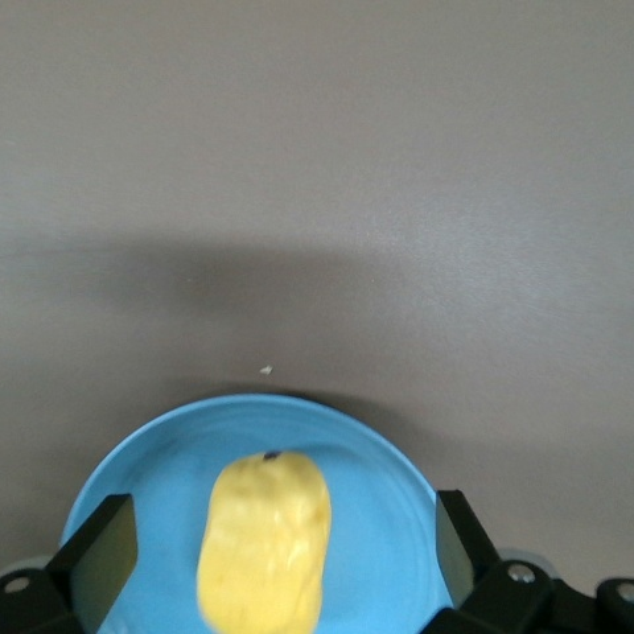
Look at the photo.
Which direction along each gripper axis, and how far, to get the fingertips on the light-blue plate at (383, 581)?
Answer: Right: 44 millimeters; down: 83 millimeters; forward: 83 millimeters.
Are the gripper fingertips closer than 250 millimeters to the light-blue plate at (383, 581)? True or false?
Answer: True.
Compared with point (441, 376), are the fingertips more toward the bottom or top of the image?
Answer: Bottom.
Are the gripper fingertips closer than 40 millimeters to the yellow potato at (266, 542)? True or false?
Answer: False.
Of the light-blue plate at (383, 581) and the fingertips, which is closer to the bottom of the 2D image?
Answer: The light-blue plate at (383, 581).
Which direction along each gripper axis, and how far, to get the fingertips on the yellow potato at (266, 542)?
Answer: Left: 11 millimeters; down: 39 millimeters; forward: 45 millimeters.
